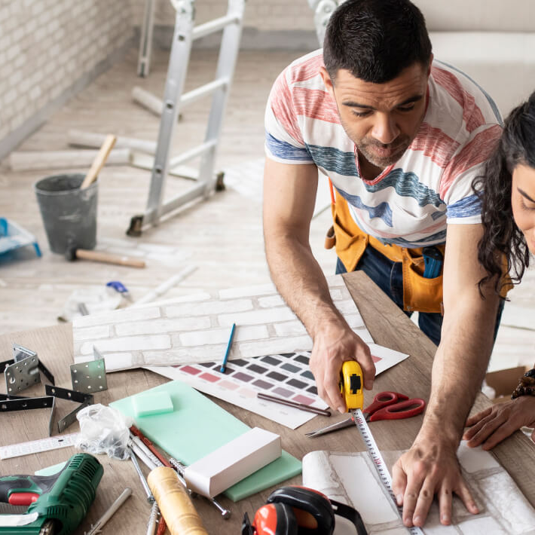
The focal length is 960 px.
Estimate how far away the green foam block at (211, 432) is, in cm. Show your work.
Edge pixels: (110, 404), (300, 472)
Real size across the view ~ 30.3 cm
Size in the image = sqrt((300 - 110)**2 + (472 - 404)**2) = 202 px
Depth = focal length * real size / size in the image = 960 * 30.3 / 202 = 144.0 cm
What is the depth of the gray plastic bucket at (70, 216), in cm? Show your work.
Edge pixels: (69, 173), (69, 259)
Real size across the view ~ 34.8 cm
Size in the image = 259 - 173 = 86 px
Depth = focal length * real size / size in the image = 960 * 34.8 / 86 = 388.5 cm
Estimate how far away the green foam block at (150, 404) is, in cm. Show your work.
Edge pixels: (132, 406), (172, 401)
Real size across the view ~ 6.2 cm
Size in the image = sqrt((172 - 132)**2 + (406 - 401)**2) = 40 px
Depth = focal length * real size / size in the image = 960 * 6.2 / 40 = 148.8 cm
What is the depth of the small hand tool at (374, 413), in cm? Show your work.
Edge pixels: (306, 434), (425, 409)
Real size across the view ~ 18.9 cm
Size in the image = sqrt((425 - 306)**2 + (434 - 409)**2) = 122 px
Depth = focal length * real size / size in the image = 960 * 18.9 / 122 = 148.7 cm
